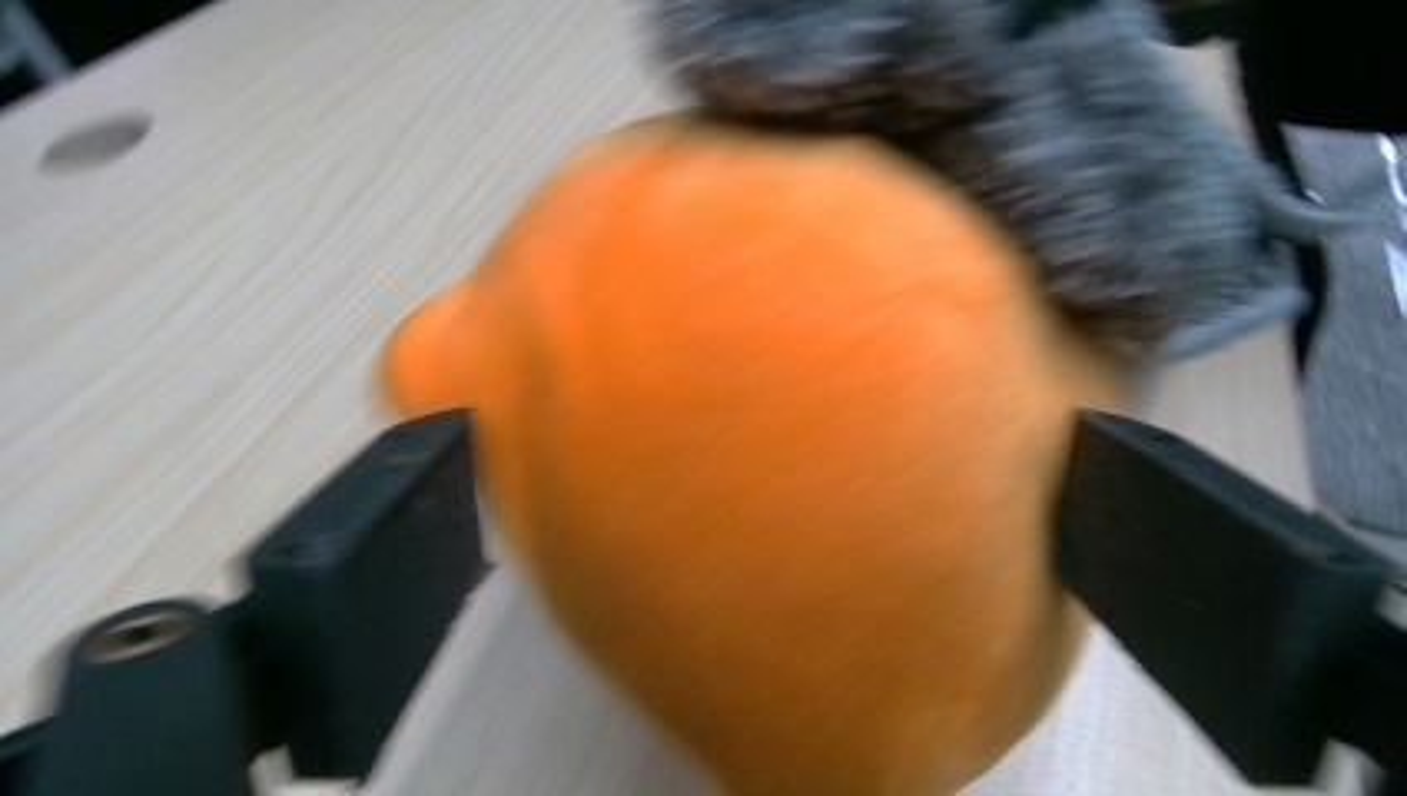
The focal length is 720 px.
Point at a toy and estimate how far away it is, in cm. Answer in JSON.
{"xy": [1023, 91], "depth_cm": 10.5}
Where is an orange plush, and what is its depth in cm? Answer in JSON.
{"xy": [758, 356], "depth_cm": 9.2}
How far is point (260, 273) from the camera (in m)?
0.277
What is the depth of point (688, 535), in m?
0.095
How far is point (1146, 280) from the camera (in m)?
0.107
